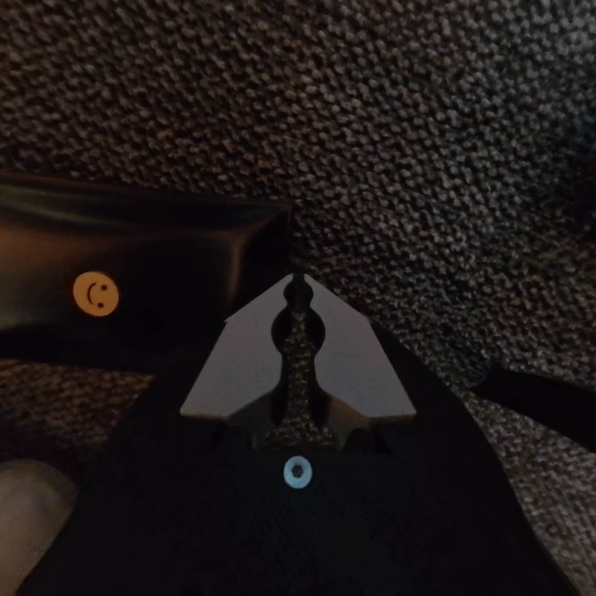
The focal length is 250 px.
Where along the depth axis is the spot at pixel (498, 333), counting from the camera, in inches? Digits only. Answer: 6.7
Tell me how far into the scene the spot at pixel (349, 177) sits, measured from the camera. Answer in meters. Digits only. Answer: 0.152
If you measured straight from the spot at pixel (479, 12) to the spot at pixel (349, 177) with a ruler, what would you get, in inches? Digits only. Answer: 4.3
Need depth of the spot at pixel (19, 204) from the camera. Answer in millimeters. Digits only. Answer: 145
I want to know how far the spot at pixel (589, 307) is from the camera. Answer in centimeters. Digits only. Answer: 16.6
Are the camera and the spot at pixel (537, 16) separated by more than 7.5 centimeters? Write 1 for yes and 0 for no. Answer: 1
